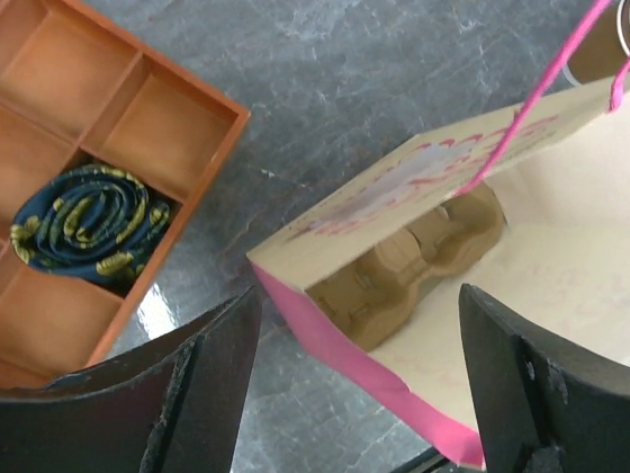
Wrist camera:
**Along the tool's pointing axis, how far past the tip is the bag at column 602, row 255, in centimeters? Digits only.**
10.1

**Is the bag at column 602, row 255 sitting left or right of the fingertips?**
right

